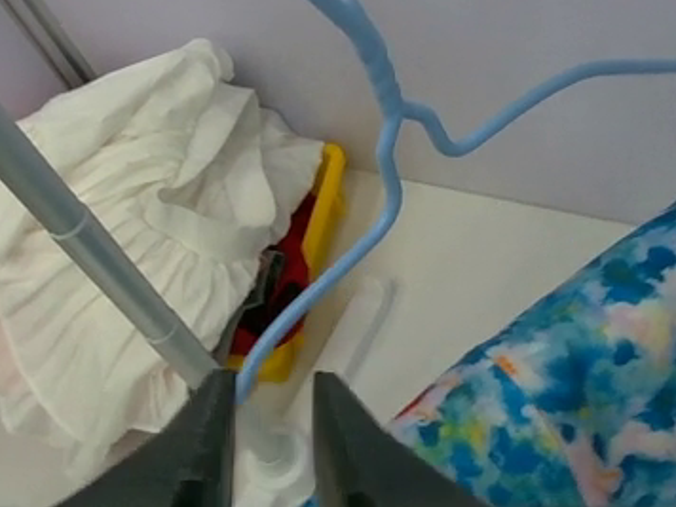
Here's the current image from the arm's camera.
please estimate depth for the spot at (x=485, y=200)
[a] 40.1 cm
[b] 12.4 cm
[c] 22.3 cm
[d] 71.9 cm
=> d
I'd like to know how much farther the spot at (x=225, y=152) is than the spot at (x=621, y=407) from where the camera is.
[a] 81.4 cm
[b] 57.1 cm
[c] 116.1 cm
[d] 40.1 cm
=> d
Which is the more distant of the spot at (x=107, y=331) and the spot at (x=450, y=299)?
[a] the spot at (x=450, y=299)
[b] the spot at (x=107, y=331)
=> a
